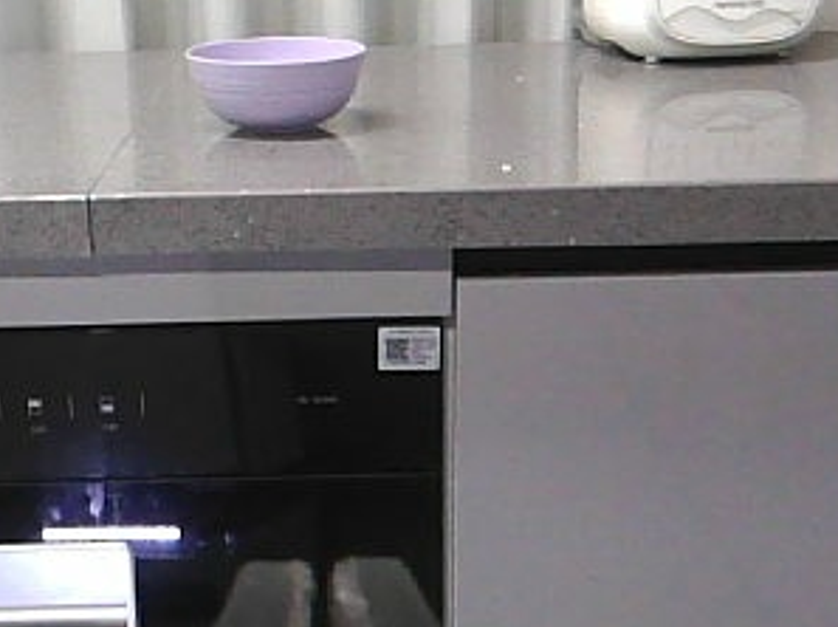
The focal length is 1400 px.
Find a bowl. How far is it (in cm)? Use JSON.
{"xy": [286, 83], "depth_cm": 96.9}
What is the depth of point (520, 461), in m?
0.918
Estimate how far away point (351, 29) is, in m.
1.446
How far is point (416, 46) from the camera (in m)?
1.427
